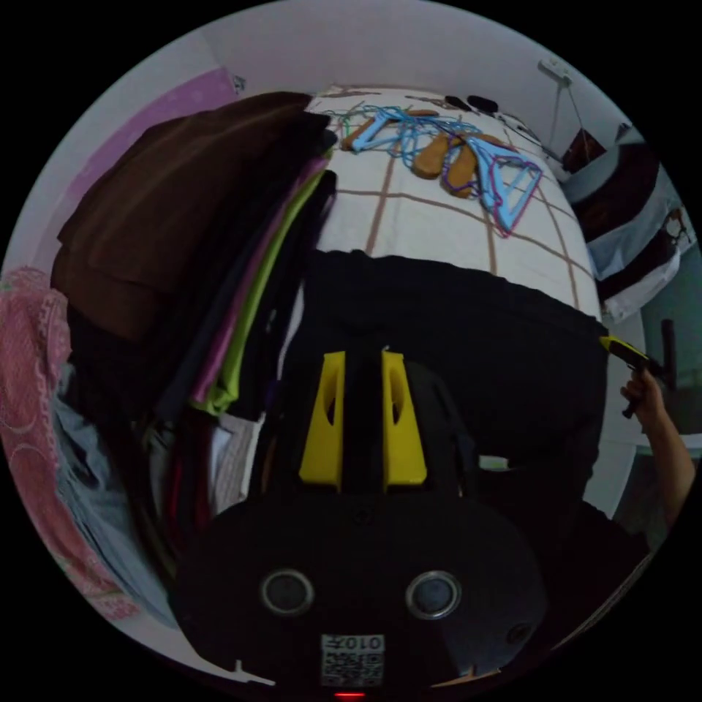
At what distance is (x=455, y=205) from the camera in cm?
31.1

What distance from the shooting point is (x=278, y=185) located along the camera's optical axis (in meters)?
0.164

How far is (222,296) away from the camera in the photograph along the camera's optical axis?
157 mm

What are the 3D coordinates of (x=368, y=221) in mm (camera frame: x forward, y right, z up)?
(327, 29, 248)

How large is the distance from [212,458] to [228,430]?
2.04 inches

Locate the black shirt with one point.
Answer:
(454,343)

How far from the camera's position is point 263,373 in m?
0.258

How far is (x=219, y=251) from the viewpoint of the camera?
0.462 ft

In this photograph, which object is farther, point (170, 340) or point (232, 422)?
point (232, 422)

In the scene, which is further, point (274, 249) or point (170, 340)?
point (274, 249)

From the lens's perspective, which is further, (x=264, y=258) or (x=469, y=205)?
(x=469, y=205)

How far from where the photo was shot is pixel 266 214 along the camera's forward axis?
0.169 metres

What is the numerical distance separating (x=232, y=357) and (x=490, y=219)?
49.9cm

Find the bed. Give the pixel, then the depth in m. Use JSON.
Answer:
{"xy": [439, 227], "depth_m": 0.309}

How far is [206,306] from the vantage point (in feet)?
0.476

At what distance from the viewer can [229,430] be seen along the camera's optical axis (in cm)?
26.4

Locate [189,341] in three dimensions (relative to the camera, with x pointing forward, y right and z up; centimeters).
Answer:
(13.7, -13.5, 1.4)

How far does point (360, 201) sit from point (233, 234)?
300mm

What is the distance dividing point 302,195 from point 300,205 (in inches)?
0.56
